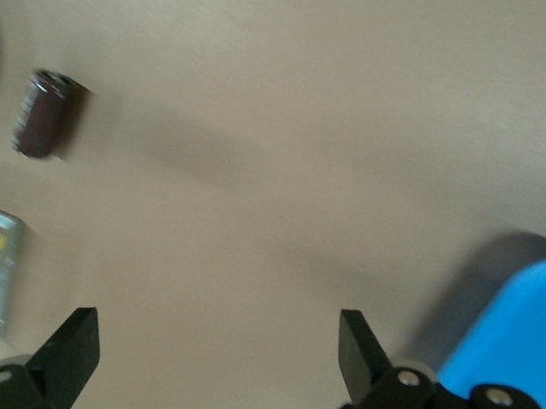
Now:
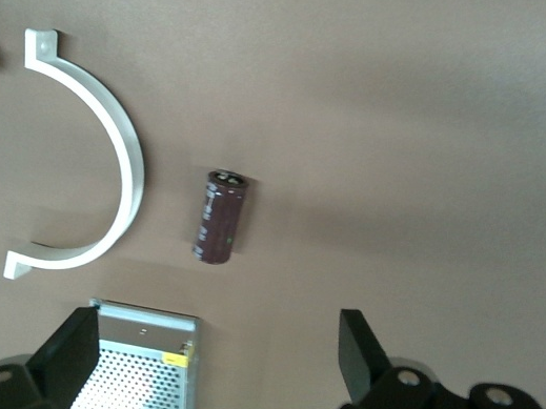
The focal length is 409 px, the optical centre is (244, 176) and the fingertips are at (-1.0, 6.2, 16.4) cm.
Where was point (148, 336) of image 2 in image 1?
out of view
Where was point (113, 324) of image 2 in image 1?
out of view
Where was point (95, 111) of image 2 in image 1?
out of view
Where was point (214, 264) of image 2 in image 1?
[32, 160]
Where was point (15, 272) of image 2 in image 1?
out of view
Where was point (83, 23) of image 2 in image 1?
out of view
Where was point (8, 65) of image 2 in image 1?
out of view
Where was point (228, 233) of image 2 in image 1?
[47, 130]
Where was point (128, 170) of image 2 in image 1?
out of view
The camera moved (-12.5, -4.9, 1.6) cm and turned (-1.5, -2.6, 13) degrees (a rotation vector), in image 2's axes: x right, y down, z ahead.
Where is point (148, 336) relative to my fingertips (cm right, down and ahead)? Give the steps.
Same point in image 1: out of view, so can't triangulate
Depth ≈ 32.0 cm
Right of the camera = (x - centre x) * depth / focal length = (148 - 244) * 32.0 / 409 = -7.5 cm
Down from the camera = (y - centre y) * depth / focal length = (336 - 176) * 32.0 / 409 = 12.5 cm
From the fingertips = (right, down, depth) - fingertips = (-7.5, 12.5, 32.0) - (-1.0, 6.2, 16.4) = (-6.5, 6.3, 15.6) cm
If I closed now, would that point be between the fingertips? no
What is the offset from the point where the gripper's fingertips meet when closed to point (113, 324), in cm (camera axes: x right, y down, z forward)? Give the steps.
Same point in image 1: out of view, so can't triangulate
Depth ≈ 33.0 cm
Right of the camera = (x - centre x) * depth / focal length = (113 - 244) * 33.0 / 409 = -10.6 cm
Down from the camera = (y - centre y) * depth / focal length = (324 - 176) * 33.0 / 409 = 11.9 cm
From the fingertips = (right, down, depth) - fingertips = (-10.6, 11.9, 33.0) - (-1.0, 6.2, 16.4) = (-9.6, 5.7, 16.6) cm
If I closed now, would that point be between the fingertips? no
